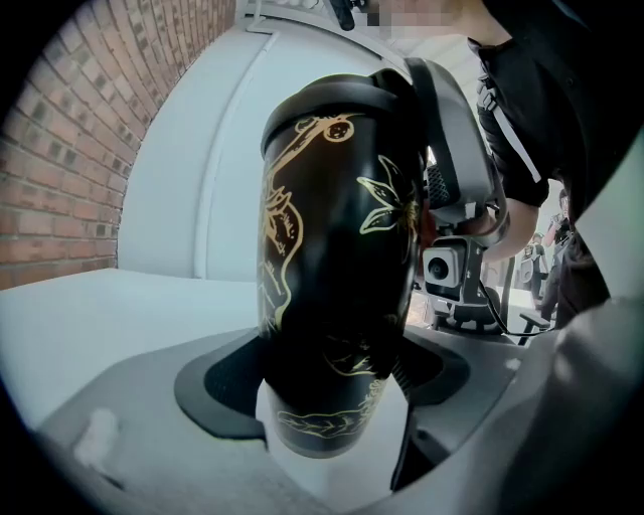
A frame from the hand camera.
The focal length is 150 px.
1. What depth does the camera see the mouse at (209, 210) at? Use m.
no mouse in view
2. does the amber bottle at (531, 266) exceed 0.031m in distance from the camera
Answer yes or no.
no amber bottle in view
3. What is the distance between the camera and the point at (460, 251)? Use m.
0.089m
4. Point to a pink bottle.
not in this picture
5. Give the pixel coordinates of the black bottle.
(337, 251)
